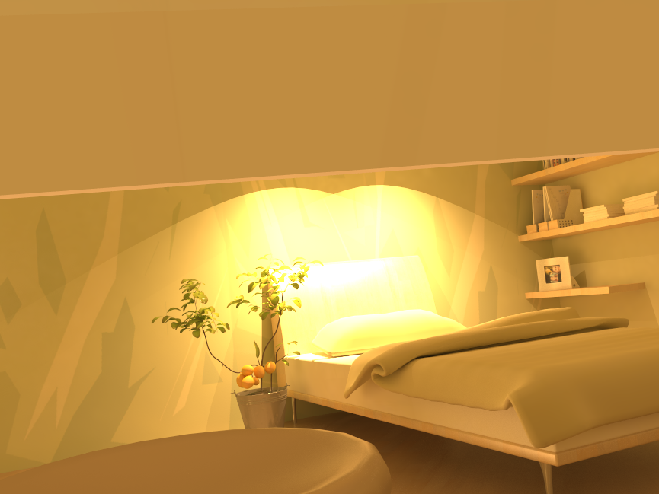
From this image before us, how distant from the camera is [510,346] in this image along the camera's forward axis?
255 centimetres

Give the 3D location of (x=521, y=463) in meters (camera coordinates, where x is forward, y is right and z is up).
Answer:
(2.48, 0.71, -0.80)

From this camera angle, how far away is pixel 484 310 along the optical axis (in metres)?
4.53

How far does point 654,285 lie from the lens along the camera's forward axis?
13.3 ft

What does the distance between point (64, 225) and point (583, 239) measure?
3266 mm

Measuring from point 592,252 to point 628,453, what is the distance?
226cm

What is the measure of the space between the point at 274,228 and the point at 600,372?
245cm

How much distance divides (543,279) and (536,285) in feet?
0.48

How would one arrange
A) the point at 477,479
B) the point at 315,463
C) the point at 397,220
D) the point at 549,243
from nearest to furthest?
the point at 315,463 → the point at 477,479 → the point at 397,220 → the point at 549,243

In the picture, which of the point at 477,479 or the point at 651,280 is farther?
the point at 651,280

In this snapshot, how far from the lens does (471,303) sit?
4.50 metres

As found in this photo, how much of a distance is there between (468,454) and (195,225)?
197 centimetres

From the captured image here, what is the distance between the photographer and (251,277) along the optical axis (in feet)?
12.8

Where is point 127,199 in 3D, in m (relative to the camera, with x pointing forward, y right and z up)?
(3.68, -1.09, 0.26)

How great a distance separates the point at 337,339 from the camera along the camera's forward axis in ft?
11.1

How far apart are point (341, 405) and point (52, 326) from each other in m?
1.56

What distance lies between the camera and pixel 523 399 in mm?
1755

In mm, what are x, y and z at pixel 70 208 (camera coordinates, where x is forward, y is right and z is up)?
(3557, -1356, 204)

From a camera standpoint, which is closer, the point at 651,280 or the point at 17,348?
the point at 17,348

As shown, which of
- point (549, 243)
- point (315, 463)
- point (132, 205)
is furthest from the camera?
point (549, 243)

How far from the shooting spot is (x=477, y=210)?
460 cm

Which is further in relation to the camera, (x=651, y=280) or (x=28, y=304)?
(x=651, y=280)

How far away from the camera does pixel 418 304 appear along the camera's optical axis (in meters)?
4.13
